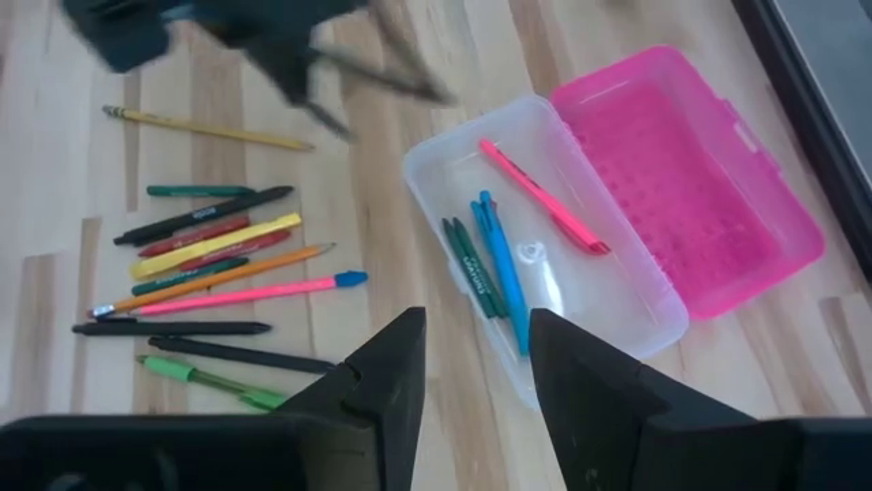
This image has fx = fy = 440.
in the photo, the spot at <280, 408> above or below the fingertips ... below
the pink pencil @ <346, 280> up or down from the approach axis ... down
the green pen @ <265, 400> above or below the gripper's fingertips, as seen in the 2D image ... below
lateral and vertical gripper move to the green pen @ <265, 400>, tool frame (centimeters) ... left by 13.4 and down by 15.5
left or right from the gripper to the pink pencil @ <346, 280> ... left
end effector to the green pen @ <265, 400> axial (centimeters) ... 16.0
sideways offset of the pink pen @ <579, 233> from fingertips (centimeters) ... right by 10.0
